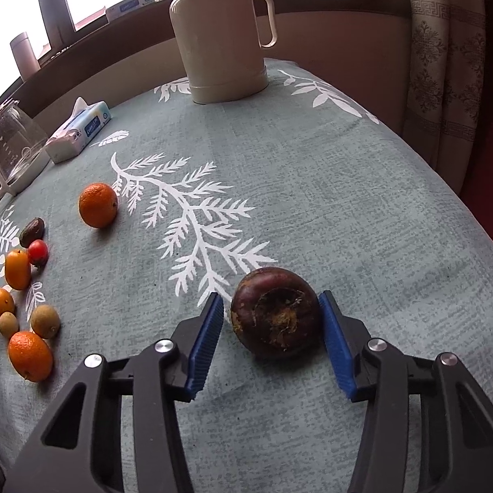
A straight line from the thermos at pixel (224, 34) to the dark fruit at pixel (275, 317) would be 33.7 cm long.
From where the picture was taken, the dark fruit is about 10.2 cm away.
For the dark fruit, the width is 4.0 cm.
